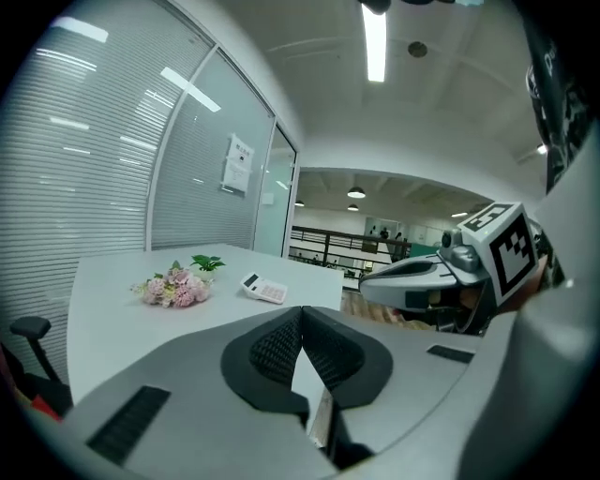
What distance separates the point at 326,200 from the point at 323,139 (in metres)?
2.322

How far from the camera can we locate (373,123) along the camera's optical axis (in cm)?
217.1

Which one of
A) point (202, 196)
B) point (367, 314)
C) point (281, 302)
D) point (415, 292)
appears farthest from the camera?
point (367, 314)

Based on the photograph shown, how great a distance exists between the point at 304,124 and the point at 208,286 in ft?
10.605

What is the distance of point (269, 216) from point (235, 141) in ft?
3.638

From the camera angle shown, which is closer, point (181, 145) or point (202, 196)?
point (181, 145)

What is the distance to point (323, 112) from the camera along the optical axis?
2390mm

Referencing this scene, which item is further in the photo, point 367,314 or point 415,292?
point 367,314

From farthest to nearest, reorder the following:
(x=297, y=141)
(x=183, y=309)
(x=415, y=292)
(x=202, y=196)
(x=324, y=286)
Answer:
(x=297, y=141)
(x=202, y=196)
(x=324, y=286)
(x=183, y=309)
(x=415, y=292)

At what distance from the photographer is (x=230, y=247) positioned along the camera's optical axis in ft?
3.626

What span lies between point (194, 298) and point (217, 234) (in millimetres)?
965

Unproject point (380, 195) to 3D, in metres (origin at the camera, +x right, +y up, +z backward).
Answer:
(2.655, 1.477, -4.232)

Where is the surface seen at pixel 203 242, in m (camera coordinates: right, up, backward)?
(-0.770, -0.020, -1.010)

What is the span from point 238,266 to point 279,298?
362 millimetres

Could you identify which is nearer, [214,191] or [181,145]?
[181,145]

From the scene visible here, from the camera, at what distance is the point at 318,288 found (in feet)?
1.855

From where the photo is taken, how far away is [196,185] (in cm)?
85.8

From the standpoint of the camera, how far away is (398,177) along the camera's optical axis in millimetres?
2291

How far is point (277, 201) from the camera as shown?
2.168m

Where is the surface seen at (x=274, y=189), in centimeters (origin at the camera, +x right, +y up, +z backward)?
(-38.5, 74.6, -202.5)

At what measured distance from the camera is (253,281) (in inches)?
18.22

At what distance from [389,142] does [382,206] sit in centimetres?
247.3

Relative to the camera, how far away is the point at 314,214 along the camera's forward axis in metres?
4.735
